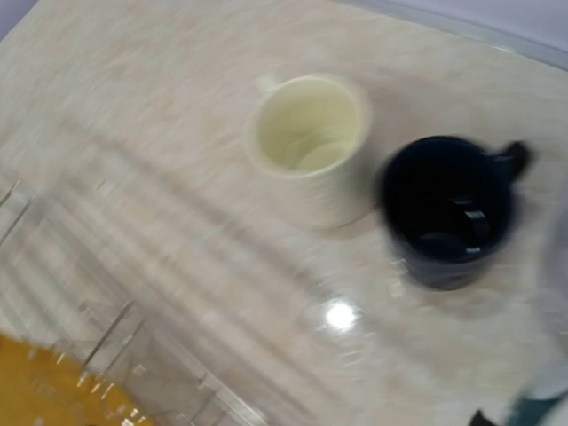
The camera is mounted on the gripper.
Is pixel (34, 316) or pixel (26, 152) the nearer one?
pixel (34, 316)
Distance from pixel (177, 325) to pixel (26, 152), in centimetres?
33.6
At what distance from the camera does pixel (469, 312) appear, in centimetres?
31.8
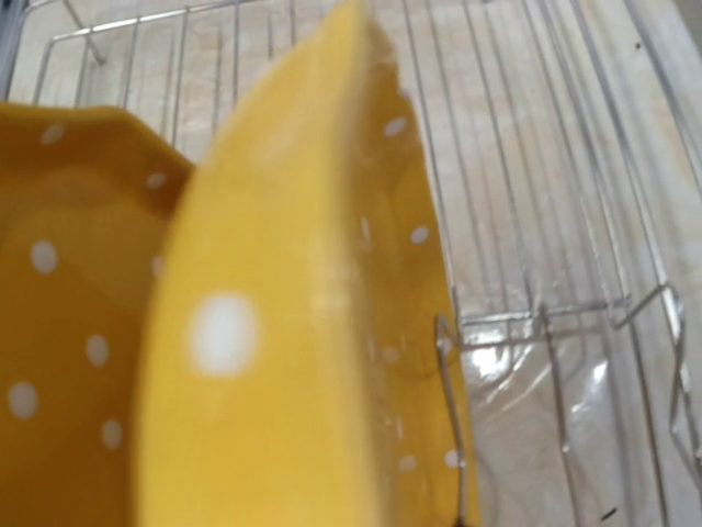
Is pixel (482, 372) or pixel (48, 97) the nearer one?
pixel (482, 372)
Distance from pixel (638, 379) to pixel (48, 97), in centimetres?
35.9
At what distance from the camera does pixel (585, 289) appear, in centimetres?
23.7
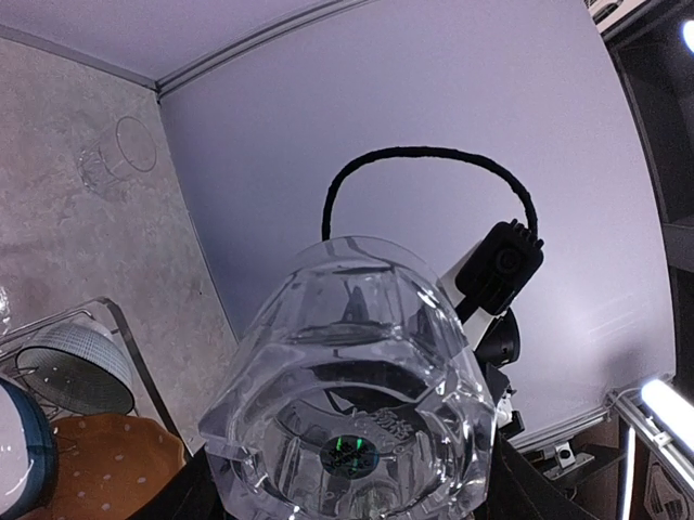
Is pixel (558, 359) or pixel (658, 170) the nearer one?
pixel (558, 359)
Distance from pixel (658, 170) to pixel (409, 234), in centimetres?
281.6
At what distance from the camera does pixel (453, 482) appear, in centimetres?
7.1
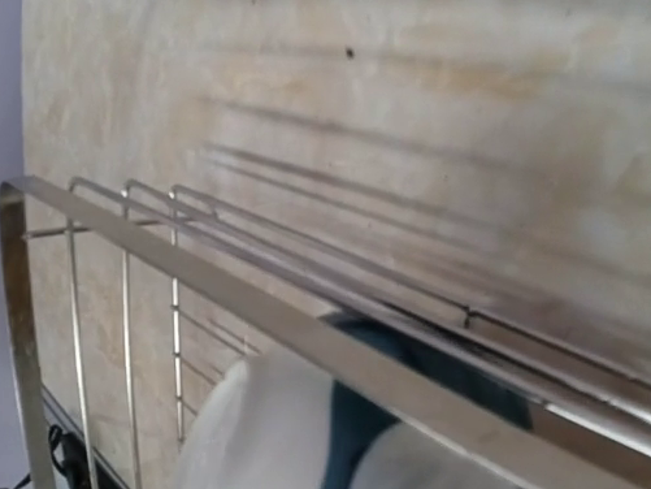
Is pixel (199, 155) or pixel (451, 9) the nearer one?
pixel (451, 9)
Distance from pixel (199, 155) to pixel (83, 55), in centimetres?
17.9
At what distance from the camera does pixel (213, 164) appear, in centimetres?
35.9
